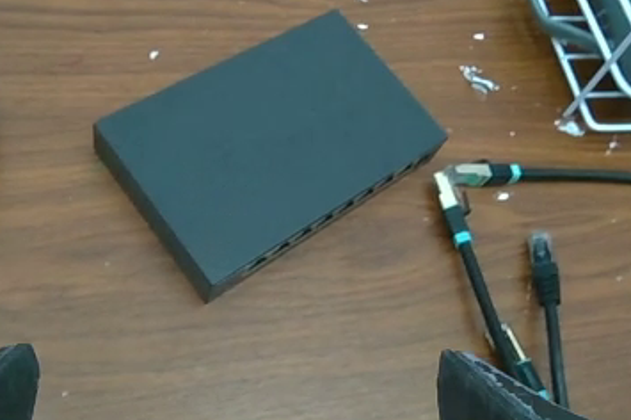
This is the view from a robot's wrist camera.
Q1. To close up the packing gap between the gripper and the plug, which direction should the plug be pushed, as seen from the camera, right or left? Answer in JSON.
A1. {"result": "left"}

Q2. Stitching this image onto the right end of a panorama, would the plug sit nearer the stitch line than the far edge? Answer in JSON.
A2. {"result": "no"}

